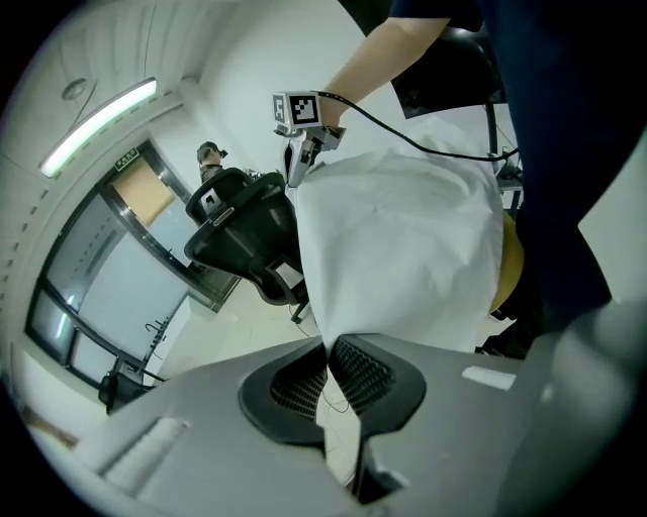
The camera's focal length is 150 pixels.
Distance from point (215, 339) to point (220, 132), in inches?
Around 103.4 in.
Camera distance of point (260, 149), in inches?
Around 63.1 in.
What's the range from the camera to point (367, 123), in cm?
Around 95.6 cm.
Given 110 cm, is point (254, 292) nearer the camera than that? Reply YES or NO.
NO.
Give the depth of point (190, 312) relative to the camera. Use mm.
Around 1322 mm.
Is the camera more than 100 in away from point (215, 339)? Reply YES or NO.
NO.
